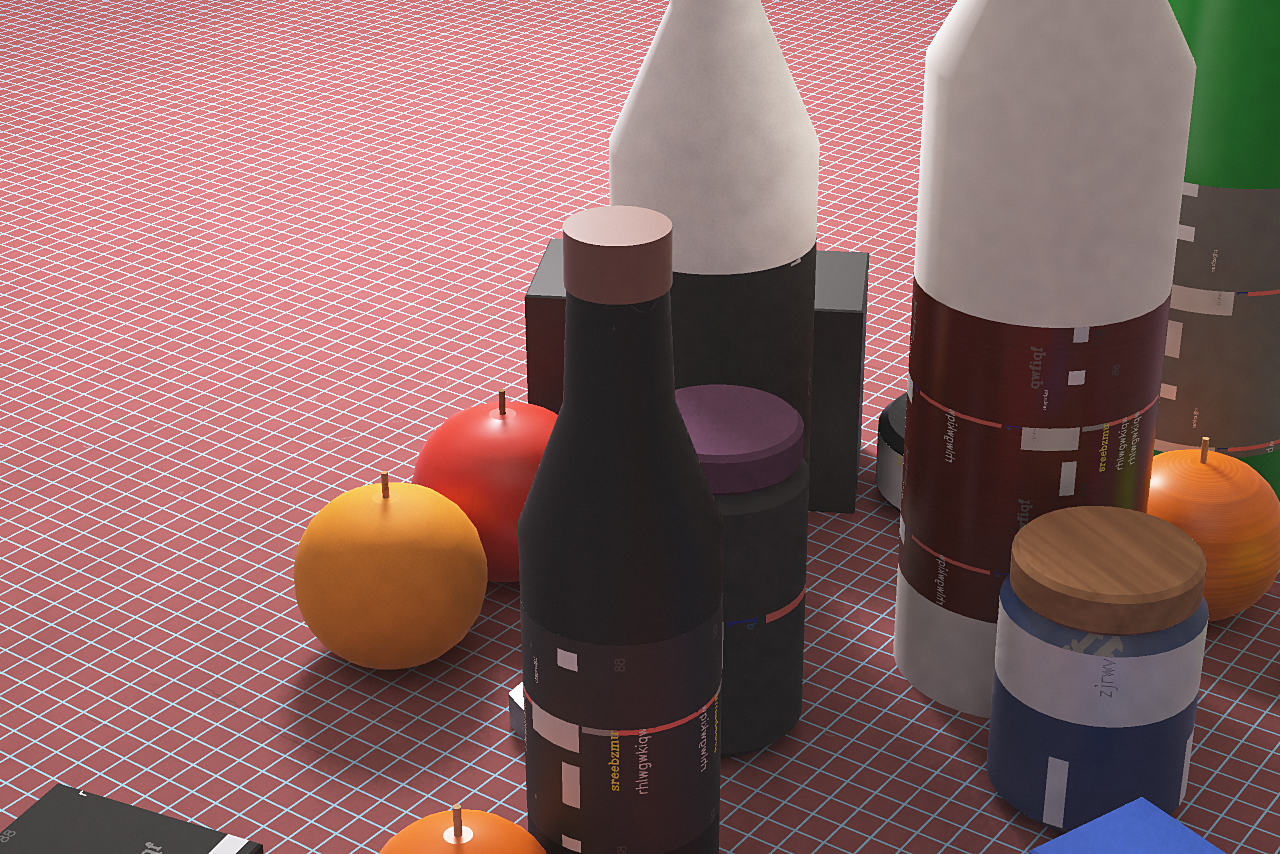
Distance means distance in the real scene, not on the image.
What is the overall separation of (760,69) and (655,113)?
0.039 metres

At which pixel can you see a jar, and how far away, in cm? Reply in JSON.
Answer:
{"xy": [1096, 665], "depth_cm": 70.2}

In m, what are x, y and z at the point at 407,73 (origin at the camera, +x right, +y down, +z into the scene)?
(-0.155, -0.235, 1.478)

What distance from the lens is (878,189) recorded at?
1.280m

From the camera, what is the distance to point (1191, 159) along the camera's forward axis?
2.768 ft

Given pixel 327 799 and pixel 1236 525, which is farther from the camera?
pixel 1236 525

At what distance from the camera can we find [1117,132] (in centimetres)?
70.0

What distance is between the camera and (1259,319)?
34.11 inches

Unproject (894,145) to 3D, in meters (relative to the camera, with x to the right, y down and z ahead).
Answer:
(0.154, -0.171, 1.347)

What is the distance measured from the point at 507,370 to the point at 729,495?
13.77 inches

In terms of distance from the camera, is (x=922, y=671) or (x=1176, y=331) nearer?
(x=922, y=671)

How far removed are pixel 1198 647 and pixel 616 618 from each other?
0.677 ft

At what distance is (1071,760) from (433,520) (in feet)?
0.798

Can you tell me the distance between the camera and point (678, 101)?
768 mm

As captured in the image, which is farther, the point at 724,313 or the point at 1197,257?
the point at 1197,257

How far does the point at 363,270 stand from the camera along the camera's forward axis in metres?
1.176

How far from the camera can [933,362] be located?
759mm

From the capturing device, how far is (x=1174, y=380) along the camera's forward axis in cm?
88.3
